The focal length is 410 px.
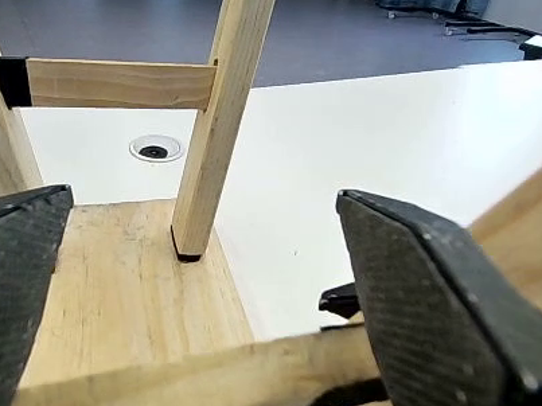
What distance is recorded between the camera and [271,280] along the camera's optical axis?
11.16 inches

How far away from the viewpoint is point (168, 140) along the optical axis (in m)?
0.42

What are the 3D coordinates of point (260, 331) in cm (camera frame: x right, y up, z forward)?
(-0.7, -7.7, 25.1)

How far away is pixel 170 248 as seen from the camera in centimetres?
28.3

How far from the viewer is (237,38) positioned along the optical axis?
20.4 centimetres

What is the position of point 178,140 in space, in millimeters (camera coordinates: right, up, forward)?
(-98, 66, 419)

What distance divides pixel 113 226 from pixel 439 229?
0.26 m

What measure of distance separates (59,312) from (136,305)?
0.04m

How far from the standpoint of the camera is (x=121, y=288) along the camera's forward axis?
248 millimetres

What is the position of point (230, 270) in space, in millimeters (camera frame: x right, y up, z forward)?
(-28, -47, 282)

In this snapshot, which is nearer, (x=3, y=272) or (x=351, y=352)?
(x=3, y=272)

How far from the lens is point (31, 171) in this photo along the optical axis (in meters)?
0.22

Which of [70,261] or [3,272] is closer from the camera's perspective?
[3,272]

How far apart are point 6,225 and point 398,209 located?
7.0cm

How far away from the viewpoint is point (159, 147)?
1.319 feet

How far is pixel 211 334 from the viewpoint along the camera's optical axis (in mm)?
237

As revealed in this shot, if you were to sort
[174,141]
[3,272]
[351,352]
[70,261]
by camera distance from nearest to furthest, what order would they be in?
[3,272] → [351,352] → [70,261] → [174,141]

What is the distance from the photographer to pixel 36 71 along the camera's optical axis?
18.6 cm

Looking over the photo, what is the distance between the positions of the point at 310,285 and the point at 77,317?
15.0 cm

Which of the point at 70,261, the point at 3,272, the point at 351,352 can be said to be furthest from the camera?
the point at 70,261

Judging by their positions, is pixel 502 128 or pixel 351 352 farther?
pixel 502 128

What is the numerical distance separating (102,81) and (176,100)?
4.0cm

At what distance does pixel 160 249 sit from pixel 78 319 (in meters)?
0.07
